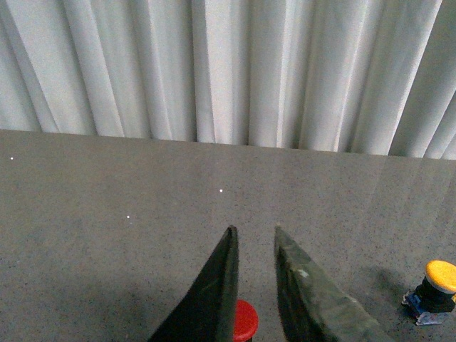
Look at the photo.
With 30 mm more along my pointing direction, would I still be short of the red button at (246, 320)? True or false?
=> True
With 240 mm more along my pointing direction, would I still be short of the yellow button at (440, 272)? True or false?
=> False
gripper has to go right for the yellow button at (440, 272)? True or false?
=> True
